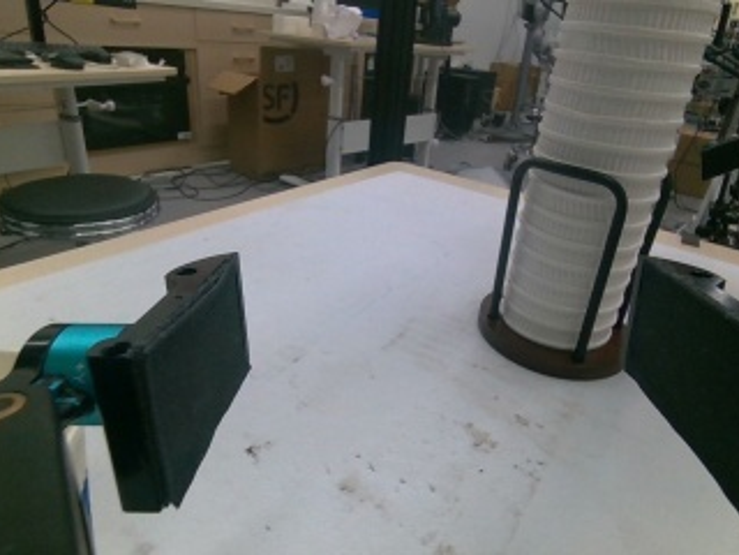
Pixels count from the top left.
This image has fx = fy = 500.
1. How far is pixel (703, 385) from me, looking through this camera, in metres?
about 0.070 metres
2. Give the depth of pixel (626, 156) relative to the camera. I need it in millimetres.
about 264 millimetres
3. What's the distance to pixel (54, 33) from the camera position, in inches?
about 82.4 inches
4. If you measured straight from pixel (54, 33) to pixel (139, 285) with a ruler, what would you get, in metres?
about 2.278 metres
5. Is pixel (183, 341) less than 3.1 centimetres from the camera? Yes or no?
no
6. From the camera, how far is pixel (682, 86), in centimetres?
about 25.5 centimetres
